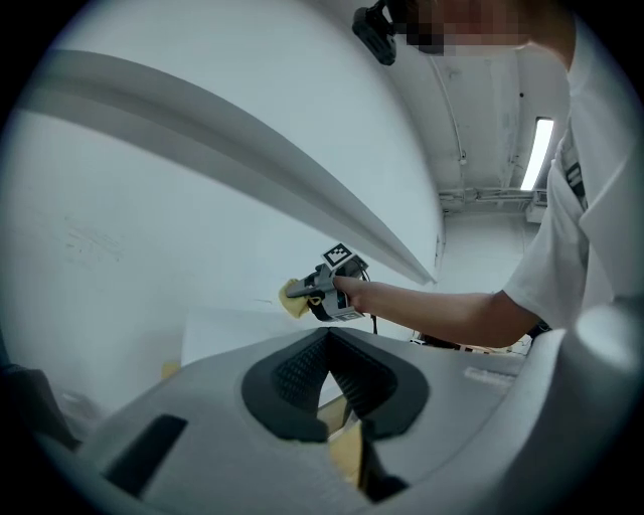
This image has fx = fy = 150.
Which of the spot at (x=280, y=272) or the spot at (x=422, y=268) is the shorter distance from the camera?
=> the spot at (x=280, y=272)
depth from camera for the spot at (x=422, y=284)
=> 6.6 ft
Which of the spot at (x=259, y=254) and the spot at (x=420, y=213) is the camera farther from?
=> the spot at (x=420, y=213)
Depth estimate for the spot at (x=392, y=303), please.
=> 0.8 ft
Can you measure the spot at (x=422, y=268) to the spot at (x=259, y=254)?
=> 5.4 ft
